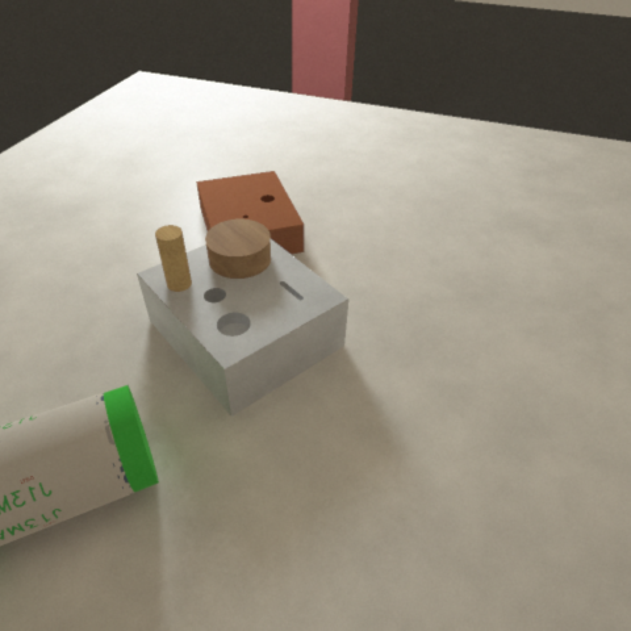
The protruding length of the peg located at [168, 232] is 0.049 metres.
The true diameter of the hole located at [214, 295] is 0.018 metres.
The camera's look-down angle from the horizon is 44 deg.
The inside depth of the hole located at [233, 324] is 0.011 metres.
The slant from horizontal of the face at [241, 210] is 1 deg.
